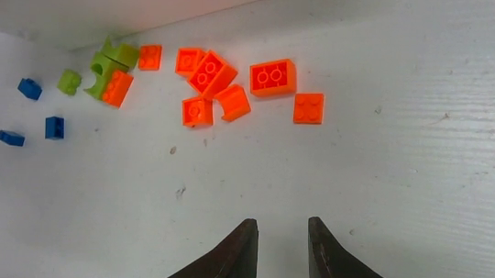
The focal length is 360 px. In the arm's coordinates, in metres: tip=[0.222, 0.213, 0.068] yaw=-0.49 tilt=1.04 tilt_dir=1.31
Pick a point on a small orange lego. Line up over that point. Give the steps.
Small orange lego: at (308, 112)
Going straight down, the gripper lands at: (319, 225)
Offset right in the picture: about -0.002 m
Offset up in the picture: about 0.060 m
Picture right, in the arm's axes = (cos(yaw), sin(yaw)) = (cos(-0.49), sin(-0.49)) = (0.882, -0.471)
Picture up, in the arm's axes = (-sin(yaw), cos(yaw)) = (0.471, 0.882)
Move = offset right * picture right + offset up * picture up = -0.002 * (0.882, -0.471) + 0.060 * (0.471, 0.882) = (0.026, 0.054) m
New position = tip + move = (0.222, 0.213) + (0.026, 0.054) = (0.248, 0.267) m
Distance to move = sqrt(0.026^2 + 0.054^2) = 0.060 m
Already lined up (within 0.02 m)? 0.060 >= 0.02, so no
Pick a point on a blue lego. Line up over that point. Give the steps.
Blue lego: at (29, 86)
Going straight down, the gripper lands at: (319, 225)
Offset right in the picture: about -0.225 m
Offset up in the picture: about 0.107 m
Picture right, in the arm's axes = (cos(yaw), sin(yaw)) = (cos(-0.49), sin(-0.49)) = (0.882, -0.471)
Picture up, in the arm's axes = (-sin(yaw), cos(yaw)) = (0.471, 0.882)
Move = offset right * picture right + offset up * picture up = -0.225 * (0.882, -0.471) + 0.107 * (0.471, 0.882) = (-0.148, 0.200) m
New position = tip + move = (0.222, 0.213) + (-0.148, 0.200) = (0.074, 0.413) m
Distance to move = sqrt((-0.148)^2 + 0.200^2) = 0.249 m
Already lined up (within 0.02 m)? 0.249 >= 0.02, so no
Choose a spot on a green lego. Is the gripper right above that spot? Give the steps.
Green lego: at (125, 54)
Going straight down, the gripper lands at: (319, 225)
Offset right in the picture: about -0.126 m
Offset up in the picture: about 0.112 m
Picture right, in the arm's axes = (cos(yaw), sin(yaw)) = (cos(-0.49), sin(-0.49)) = (0.882, -0.471)
Picture up, in the arm's axes = (-sin(yaw), cos(yaw)) = (0.471, 0.882)
Move = offset right * picture right + offset up * picture up = -0.126 * (0.882, -0.471) + 0.112 * (0.471, 0.882) = (-0.058, 0.158) m
New position = tip + move = (0.222, 0.213) + (-0.058, 0.158) = (0.164, 0.371) m
Distance to move = sqrt((-0.058)^2 + 0.158^2) = 0.168 m
Lined up (within 0.02 m)? 0.168 >= 0.02, so no
